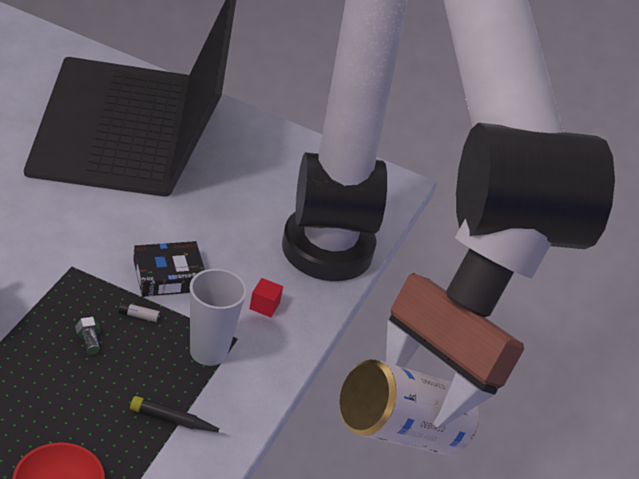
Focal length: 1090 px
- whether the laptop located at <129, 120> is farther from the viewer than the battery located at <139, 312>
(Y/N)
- Y
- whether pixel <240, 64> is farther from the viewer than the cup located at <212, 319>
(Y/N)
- Y
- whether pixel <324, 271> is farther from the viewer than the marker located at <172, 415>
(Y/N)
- Y
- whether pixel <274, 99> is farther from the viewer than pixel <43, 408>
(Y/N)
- Y
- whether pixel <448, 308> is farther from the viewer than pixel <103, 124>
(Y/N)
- N
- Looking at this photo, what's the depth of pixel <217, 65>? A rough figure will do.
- Looks like 5 ft.
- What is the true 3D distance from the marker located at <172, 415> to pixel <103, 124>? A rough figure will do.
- About 2 ft.
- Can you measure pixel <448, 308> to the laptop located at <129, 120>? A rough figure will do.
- That's roughly 3 ft.
